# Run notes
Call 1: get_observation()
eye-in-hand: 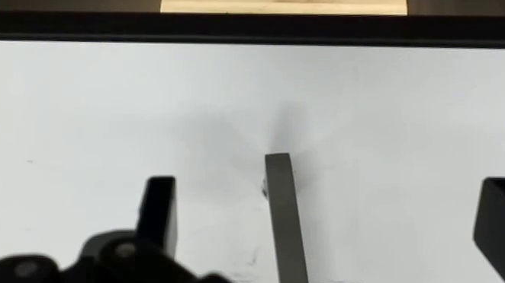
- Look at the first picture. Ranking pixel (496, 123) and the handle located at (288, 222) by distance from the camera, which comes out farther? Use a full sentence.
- Seen from the camera, of pixel (496, 123) and the handle located at (288, 222) the further one is pixel (496, 123).
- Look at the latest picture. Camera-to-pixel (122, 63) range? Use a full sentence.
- From where the picture was taken, pixel (122, 63) is about 30.2 centimetres away.
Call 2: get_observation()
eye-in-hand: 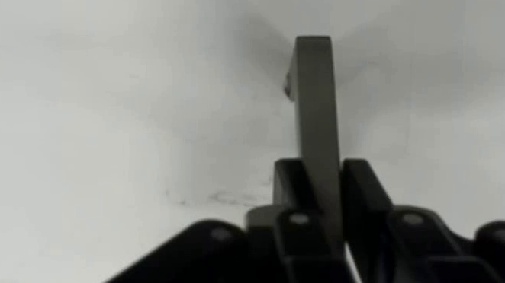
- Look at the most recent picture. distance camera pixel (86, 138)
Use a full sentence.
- The depth of pixel (86, 138) is 20.2 centimetres.
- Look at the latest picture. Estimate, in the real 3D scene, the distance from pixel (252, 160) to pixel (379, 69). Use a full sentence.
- Between pixel (252, 160) and pixel (379, 69), the distance is 5.8 centimetres.
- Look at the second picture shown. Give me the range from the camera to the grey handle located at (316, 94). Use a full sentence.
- The depth of the grey handle located at (316, 94) is 17.3 centimetres.
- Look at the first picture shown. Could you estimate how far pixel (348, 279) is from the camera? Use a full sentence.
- Along the camera's viewing axis, pixel (348, 279) is 25.8 centimetres out.
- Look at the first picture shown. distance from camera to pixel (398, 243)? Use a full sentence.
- Pixel (398, 243) appears at a camera distance of 26.3 centimetres.
